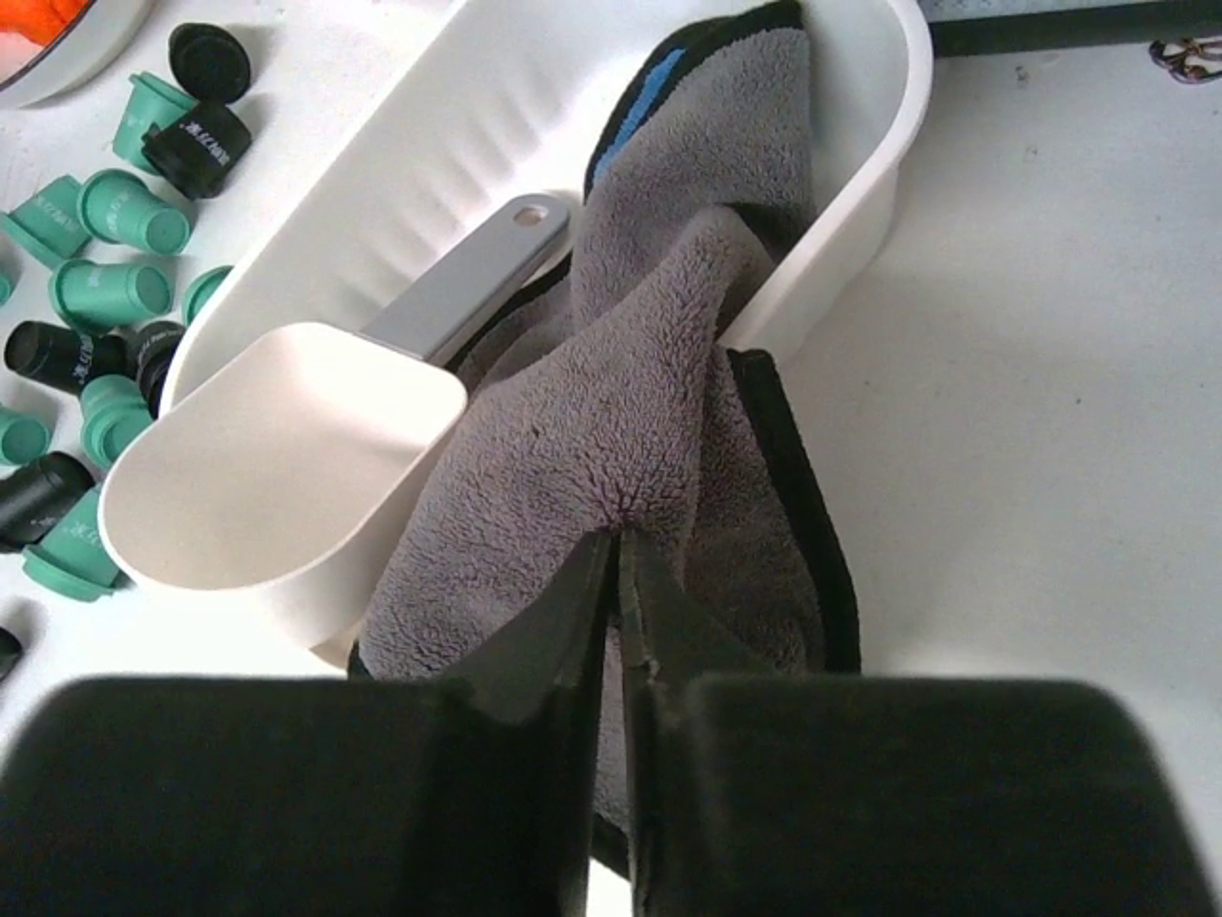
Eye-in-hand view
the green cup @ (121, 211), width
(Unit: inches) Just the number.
1.2
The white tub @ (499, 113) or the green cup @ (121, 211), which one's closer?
white tub
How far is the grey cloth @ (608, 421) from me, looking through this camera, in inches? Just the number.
6.3
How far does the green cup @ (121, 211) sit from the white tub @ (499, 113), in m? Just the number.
0.200
